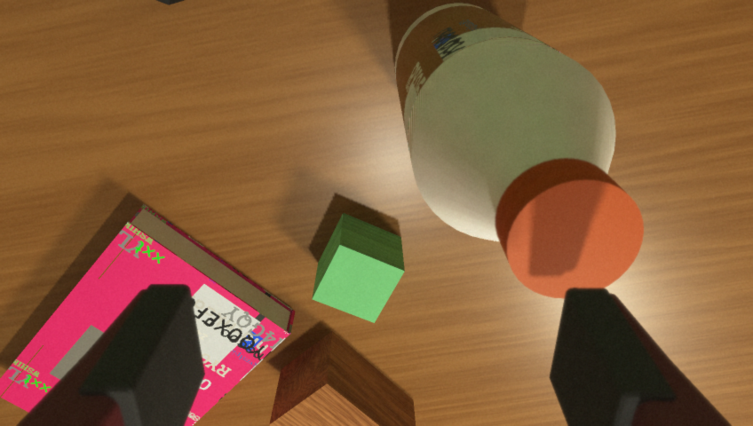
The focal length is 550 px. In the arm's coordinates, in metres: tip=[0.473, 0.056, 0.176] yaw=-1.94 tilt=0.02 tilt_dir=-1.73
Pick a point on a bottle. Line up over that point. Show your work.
Bottle: at (511, 144)
Where the gripper would land: (373, 84)
Gap right in the picture ≈ 0.035 m
Gap up in the picture ≈ 0.023 m (measured in the arm's xy plane; from this camera angle, the point appears below the landing spot)
Picture right, in the arm's axes = (cos(yaw), sin(yaw)) = (cos(-1.94), sin(-1.94)) = (-0.361, -0.933)
Picture up, in the arm's axes = (-sin(yaw), cos(yaw)) = (0.933, -0.361)
Move = gap right × picture right + gap up × picture up = 0.035 × (-0.361, -0.933) + 0.023 × (0.933, -0.361) = (0.009, -0.041) m
Target = tip + move = (0.473, 0.056) + (0.009, -0.041) = (0.482, 0.015) m
Distance to move = √(0.009² + (-0.041)²) = 0.042 m
Lined up to begin with (within 0.02 m)? 0.042 ≥ 0.02, so no
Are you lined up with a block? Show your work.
Block: at (359, 268)
Where the gripper would land: (373, 84)
Gap right in the picture ≈ -0.008 m
Gap up in the picture ≈ -0.093 m
Picture right, in the arm's axes = (cos(yaw), sin(yaw)) = (cos(-1.94), sin(-1.94)) = (-0.361, -0.933)
Picture up, in the arm's axes = (-sin(yaw), cos(yaw)) = (0.933, -0.361)
Move = gap right × picture right + gap up × picture up = -0.008 × (-0.361, -0.933) + (-0.093) × (0.933, -0.361) = (-0.084, 0.041) m
Target = tip + move = (0.473, 0.056) + (-0.084, 0.041) = (0.389, 0.097) m
Distance to move = √((-0.084)² + 0.041²) = 0.093 m
Lined up (within 0.02 m)? 0.093 ≥ 0.02, so no
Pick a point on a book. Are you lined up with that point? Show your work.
Book: at (127, 269)
Where the gripper would land: (373, 84)
Gap right in the picture ≈ -0.145 m
Gap up in the picture ≈ -0.102 m
Picture right, in the arm's axes = (cos(yaw), sin(yaw)) = (cos(-1.94), sin(-1.94)) = (-0.361, -0.933)
Picture up, in the arm's axes = (-sin(yaw), cos(yaw)) = (0.933, -0.361)
Move = gap right × picture right + gap up × picture up = -0.145 × (-0.361, -0.933) + (-0.102) × (0.933, -0.361) = (-0.043, 0.172) m
Target = tip + move = (0.473, 0.056) + (-0.043, 0.172) = (0.430, 0.228) m
Distance to move = √((-0.043)² + 0.172²) = 0.177 m
Lined up (within 0.02 m)? 0.177 ≥ 0.02, so no
